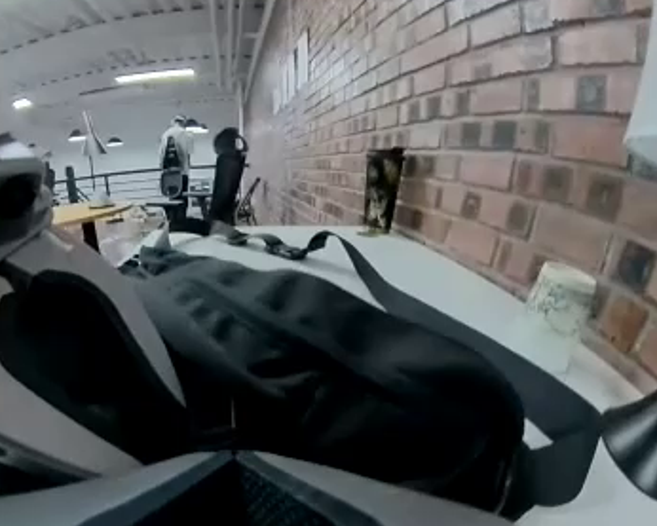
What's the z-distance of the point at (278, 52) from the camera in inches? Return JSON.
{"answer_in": 82.8}
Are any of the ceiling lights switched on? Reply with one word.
Yes
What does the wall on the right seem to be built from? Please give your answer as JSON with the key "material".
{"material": "brick"}
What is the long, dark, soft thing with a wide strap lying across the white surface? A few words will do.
A black fabric bag
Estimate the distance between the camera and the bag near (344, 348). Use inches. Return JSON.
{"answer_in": 5.0}
